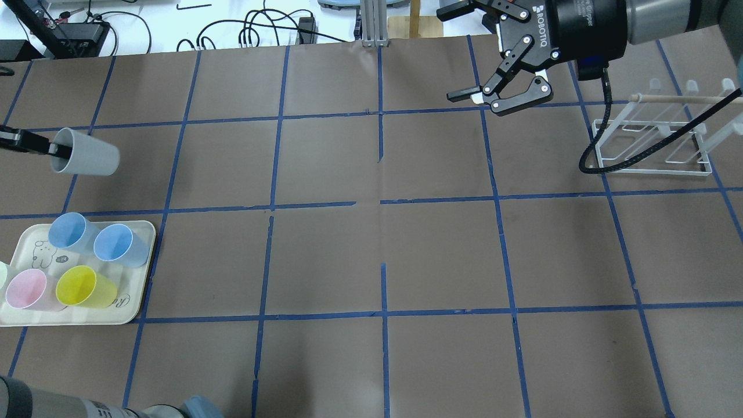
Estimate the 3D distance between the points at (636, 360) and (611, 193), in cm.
33.6
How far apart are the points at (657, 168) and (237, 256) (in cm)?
91.7
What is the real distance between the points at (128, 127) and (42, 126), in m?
0.235
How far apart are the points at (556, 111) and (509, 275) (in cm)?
42.2
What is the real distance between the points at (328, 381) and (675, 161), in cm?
86.1
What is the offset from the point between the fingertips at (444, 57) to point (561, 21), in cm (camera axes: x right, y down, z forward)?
8.9, 0.1, -8.6
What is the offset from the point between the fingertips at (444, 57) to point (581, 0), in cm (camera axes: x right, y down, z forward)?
10.2, -1.4, -9.6
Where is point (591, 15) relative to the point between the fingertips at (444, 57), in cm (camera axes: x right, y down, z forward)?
11.0, 0.0, -9.6
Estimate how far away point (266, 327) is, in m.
0.786
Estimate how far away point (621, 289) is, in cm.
78.1
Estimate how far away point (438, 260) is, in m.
0.826
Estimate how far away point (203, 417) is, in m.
0.515
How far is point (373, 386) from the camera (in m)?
0.730
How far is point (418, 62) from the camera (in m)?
1.037
